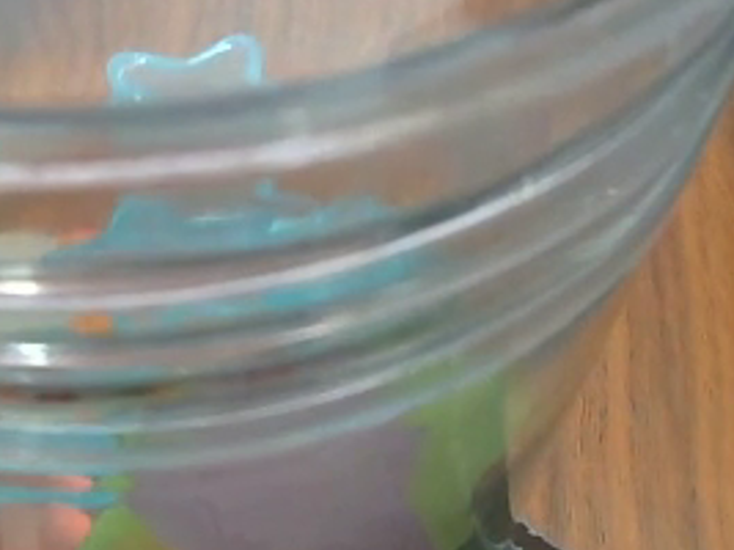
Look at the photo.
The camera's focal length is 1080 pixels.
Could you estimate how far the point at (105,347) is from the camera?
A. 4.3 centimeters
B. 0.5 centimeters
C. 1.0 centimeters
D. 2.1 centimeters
A.
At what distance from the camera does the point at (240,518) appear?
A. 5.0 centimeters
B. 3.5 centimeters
A.
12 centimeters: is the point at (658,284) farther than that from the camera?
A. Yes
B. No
A.
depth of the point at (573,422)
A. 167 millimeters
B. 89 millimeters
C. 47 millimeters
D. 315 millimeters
A.
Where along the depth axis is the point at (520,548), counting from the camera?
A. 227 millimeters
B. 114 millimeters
B.
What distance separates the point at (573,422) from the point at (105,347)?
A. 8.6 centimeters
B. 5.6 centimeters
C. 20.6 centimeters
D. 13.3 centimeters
D.
